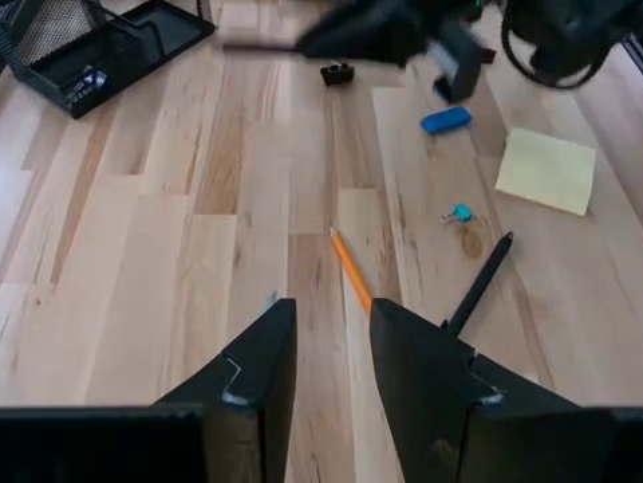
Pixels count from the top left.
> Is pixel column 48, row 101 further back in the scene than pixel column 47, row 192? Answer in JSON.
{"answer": true}
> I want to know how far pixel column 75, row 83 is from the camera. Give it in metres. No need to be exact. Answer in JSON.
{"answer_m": 0.42}
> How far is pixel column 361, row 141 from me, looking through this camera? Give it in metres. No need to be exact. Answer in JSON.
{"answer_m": 0.43}
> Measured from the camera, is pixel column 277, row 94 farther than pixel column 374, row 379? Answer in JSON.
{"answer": true}
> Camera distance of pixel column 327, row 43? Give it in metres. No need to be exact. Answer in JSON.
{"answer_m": 0.32}
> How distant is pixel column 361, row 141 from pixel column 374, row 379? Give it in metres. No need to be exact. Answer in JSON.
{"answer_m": 0.23}
